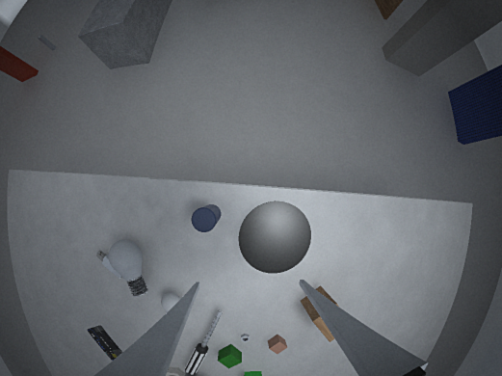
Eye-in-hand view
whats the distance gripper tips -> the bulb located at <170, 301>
154 mm
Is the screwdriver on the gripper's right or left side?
Left
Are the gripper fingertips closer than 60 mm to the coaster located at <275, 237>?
No
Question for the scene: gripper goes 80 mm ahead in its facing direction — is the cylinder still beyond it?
No
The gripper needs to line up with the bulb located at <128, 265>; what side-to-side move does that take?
149 mm left
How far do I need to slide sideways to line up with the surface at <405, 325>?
355 mm right
